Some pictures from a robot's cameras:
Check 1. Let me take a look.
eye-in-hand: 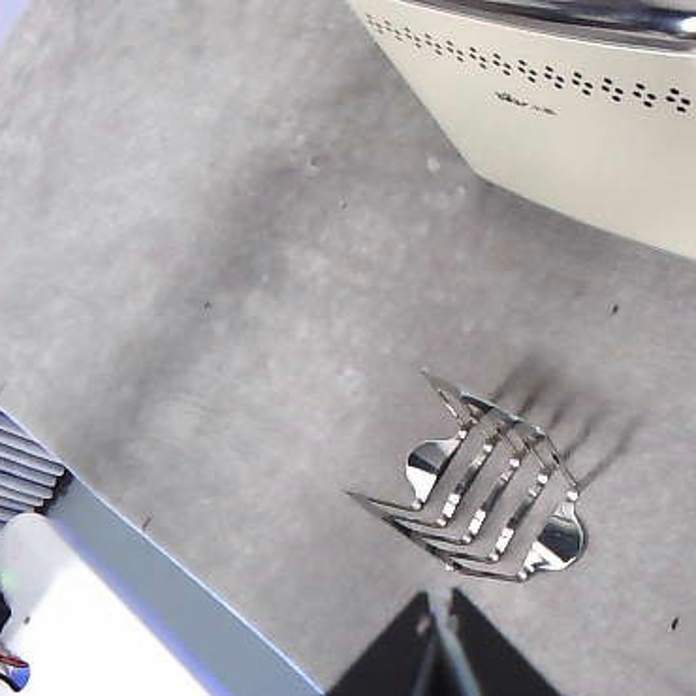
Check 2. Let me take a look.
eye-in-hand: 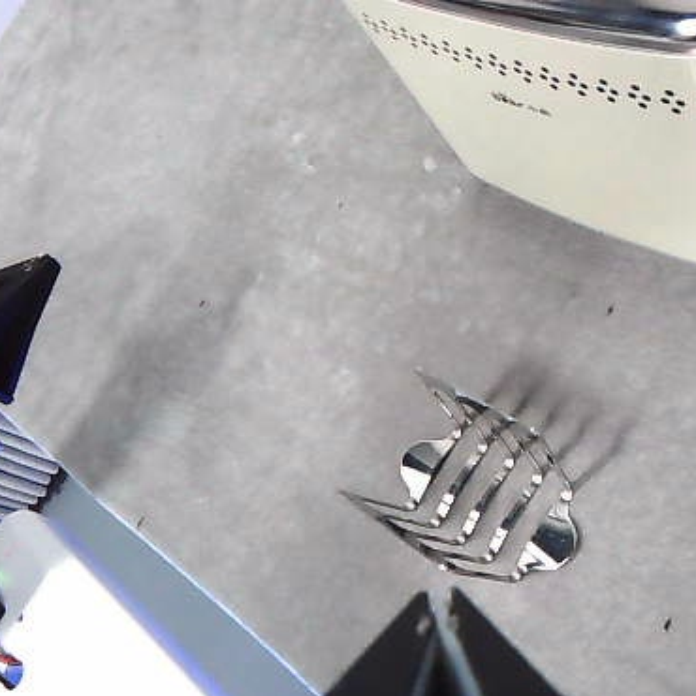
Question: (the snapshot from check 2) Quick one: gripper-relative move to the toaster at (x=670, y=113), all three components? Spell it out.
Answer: Right by eight centimetres, up by seven centimetres, forward by twenty-two centimetres

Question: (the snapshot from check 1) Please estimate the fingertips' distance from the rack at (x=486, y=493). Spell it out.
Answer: Thirty-three centimetres

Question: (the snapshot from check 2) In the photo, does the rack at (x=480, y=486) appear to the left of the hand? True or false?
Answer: False

